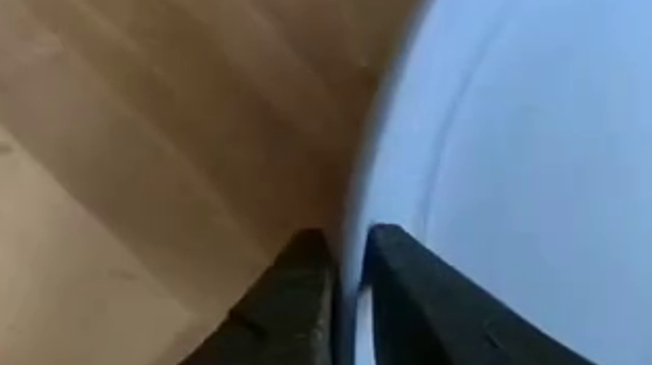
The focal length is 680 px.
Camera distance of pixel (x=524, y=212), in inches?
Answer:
5.3 inches
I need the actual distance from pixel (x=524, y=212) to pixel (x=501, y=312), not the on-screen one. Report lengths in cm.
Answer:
6.1 centimetres
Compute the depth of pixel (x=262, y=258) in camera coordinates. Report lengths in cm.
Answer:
12.7 centimetres
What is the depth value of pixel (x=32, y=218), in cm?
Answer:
11.2 centimetres
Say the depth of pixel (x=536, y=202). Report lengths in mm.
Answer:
136 millimetres
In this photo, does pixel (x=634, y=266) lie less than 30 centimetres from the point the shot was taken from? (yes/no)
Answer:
Yes
